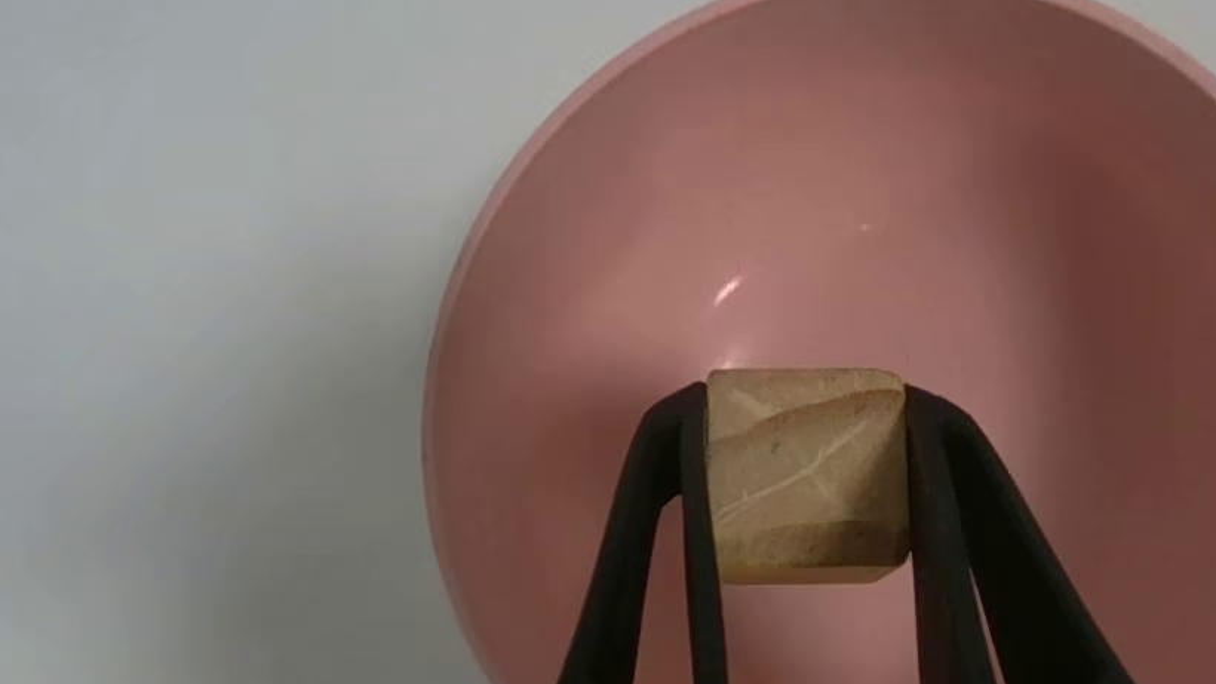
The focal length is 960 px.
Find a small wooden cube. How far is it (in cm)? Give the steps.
Position in the image: (805, 428)
Opposite edges: (806, 370), (808, 581)
Size in the image = sqrt((808 - 806)**2 + (581 - 370)**2) = 211 px
Actual size ~ 2.6 cm
Distance from the camera = focal length * actual size / size in the image = 960 * 2.6 / 211 = 11.8 cm
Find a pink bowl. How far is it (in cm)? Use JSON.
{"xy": [905, 172], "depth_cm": 20.0}
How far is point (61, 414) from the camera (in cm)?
27.7
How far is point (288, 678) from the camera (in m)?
0.254
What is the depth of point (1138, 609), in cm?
17.4
